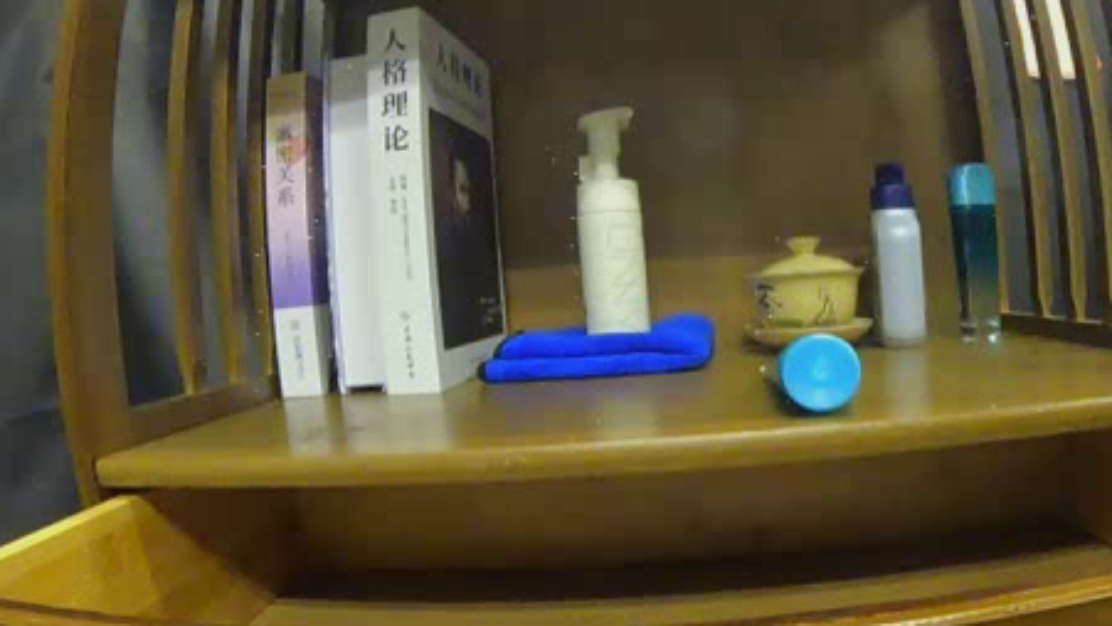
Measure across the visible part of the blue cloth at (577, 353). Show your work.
True span ≈ 13.4 cm
Edge pixels: (486, 364), (711, 339)
Span in pixels = √((711 − 486)² + (364 − 339)²) = 226 px
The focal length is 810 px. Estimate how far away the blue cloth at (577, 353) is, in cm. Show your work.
Depth = focal length × true span / span in pixels = 810 × 13.4 / 226 = 48.0 cm
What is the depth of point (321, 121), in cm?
44.1
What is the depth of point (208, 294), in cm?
41.2
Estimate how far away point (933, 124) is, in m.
0.600
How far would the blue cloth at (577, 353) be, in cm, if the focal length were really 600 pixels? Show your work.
Depth = focal length × true span / span in pixels = 600 × 13.4 / 226 = 35.6 cm
